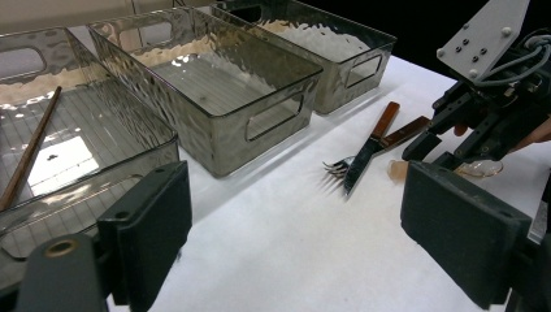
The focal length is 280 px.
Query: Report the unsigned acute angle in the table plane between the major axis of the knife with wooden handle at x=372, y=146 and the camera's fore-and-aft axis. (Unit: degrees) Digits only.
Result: 27
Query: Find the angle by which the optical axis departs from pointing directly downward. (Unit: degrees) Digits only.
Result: 47
